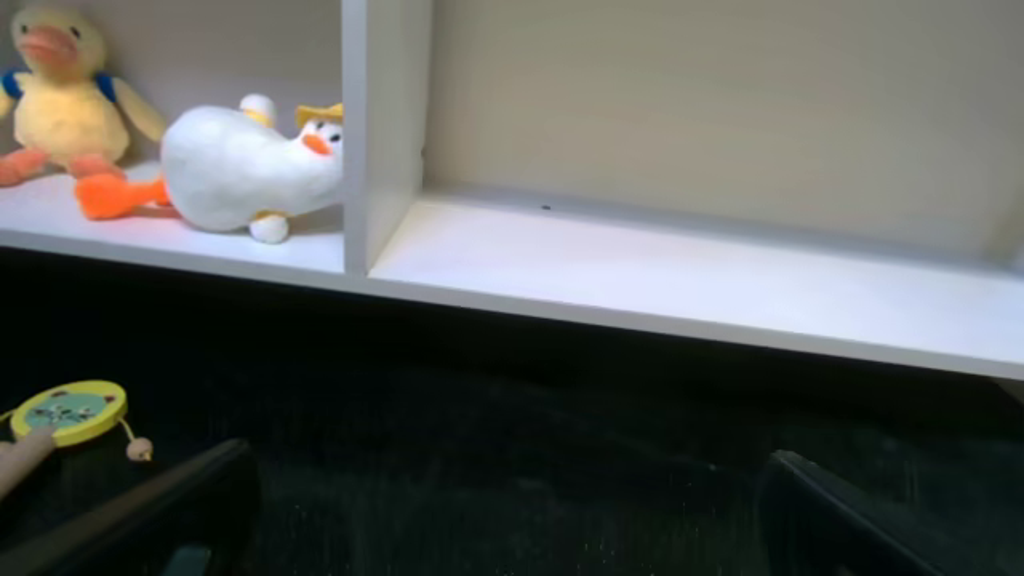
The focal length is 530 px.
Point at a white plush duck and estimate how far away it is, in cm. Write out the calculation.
Position in the image: (250, 178)
Edges: (204, 228), (218, 107)
Span in the image = √((218 − 204)² + (228 − 107)²) = 122 px
Real span ≈ 7.4 cm
Distance from the camera = focal length × real span / span in the image = 530 × 7.4 / 122 = 32.1 cm
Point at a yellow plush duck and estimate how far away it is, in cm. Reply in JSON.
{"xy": [66, 96], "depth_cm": 36.6}
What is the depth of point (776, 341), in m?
0.317
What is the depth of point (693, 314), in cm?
31.8
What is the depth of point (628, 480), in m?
0.310
